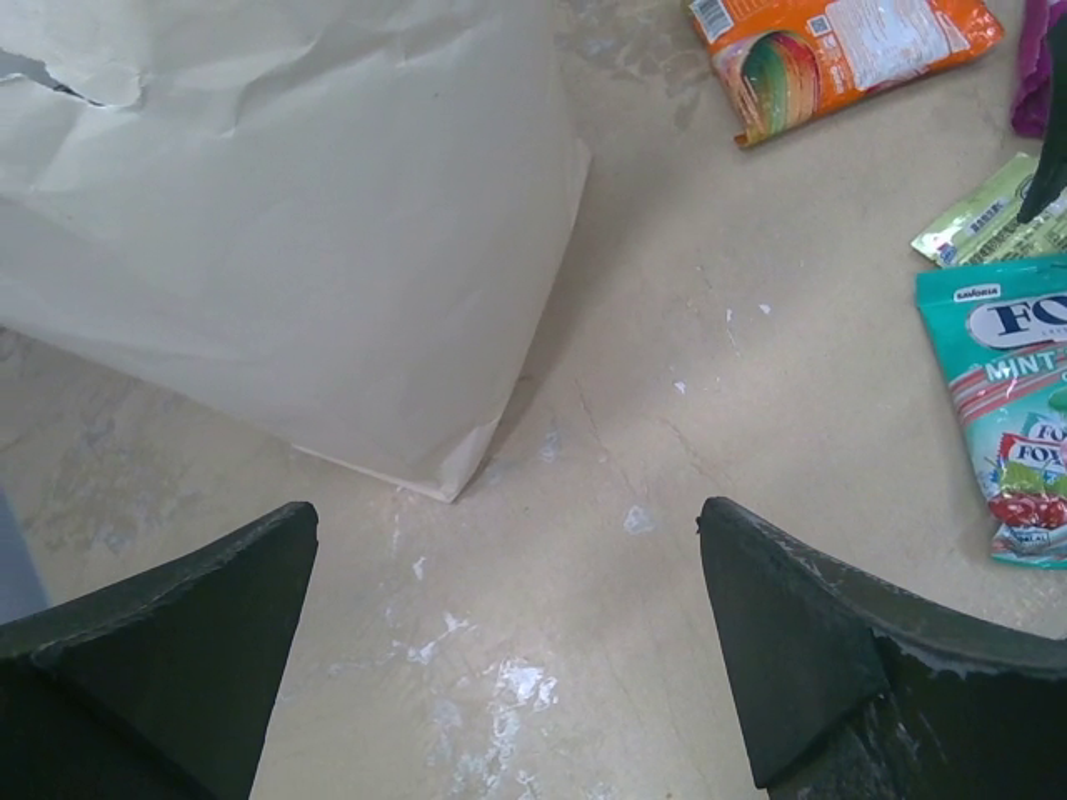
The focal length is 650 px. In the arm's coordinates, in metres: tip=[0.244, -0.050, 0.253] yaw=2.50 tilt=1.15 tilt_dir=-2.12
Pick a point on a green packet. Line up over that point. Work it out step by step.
Green packet: pixel (979, 232)
Going straight down, the gripper lands at: (602, 574)
Offset right in the image ≈ 0.228 m
Offset up in the image ≈ 0.191 m
Image right, in the arm's axes = (cos(yaw), sin(yaw)) = (cos(2.50), sin(2.50)) = (-0.801, 0.598)
Image up, in the arm's axes = (-sin(yaw), cos(yaw)) = (-0.598, -0.801)
Move = offset right × image right + offset up × image up = 0.228 × (-0.801, 0.598) + 0.191 × (-0.598, -0.801) = (-0.297, -0.017) m
New position = tip + move = (0.244, -0.050) + (-0.297, -0.017) = (-0.053, -0.067) m
Length of the move = √((-0.297)² + (-0.017)²) = 0.297 m
Lined up already (within 0.02 m)? 0.297 ≥ 0.02, so no
